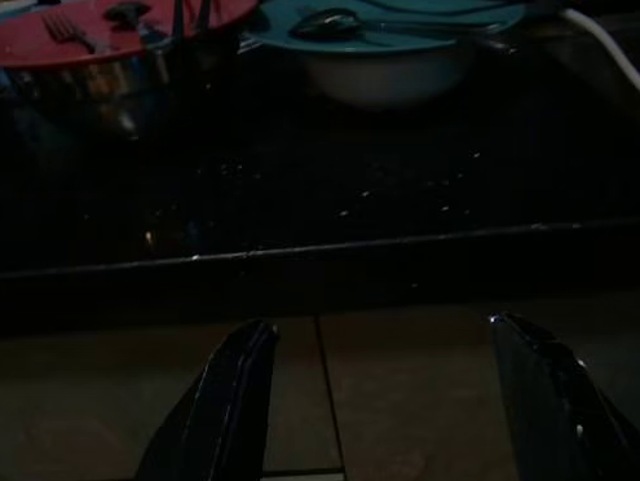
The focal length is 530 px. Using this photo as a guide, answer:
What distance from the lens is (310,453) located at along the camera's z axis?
0.42 m

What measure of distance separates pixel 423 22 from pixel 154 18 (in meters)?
0.22

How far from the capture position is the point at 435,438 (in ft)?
1.33

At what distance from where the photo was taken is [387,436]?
1.330 ft

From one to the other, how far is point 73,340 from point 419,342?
0.23 m

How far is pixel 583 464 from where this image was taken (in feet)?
0.22

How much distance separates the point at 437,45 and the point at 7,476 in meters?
0.48

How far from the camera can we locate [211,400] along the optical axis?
7.9 cm

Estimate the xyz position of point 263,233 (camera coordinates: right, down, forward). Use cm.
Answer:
(-3.0, -0.4, 28.7)

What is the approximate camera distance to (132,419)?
1.294ft

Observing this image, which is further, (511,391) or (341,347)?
(341,347)

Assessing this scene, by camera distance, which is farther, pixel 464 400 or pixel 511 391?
pixel 464 400

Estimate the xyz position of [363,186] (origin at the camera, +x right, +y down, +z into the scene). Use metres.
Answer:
(0.027, -0.032, 0.319)

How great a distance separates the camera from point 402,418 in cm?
39.1

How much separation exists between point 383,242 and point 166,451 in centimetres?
20.2

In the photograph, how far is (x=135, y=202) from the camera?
13.44 inches
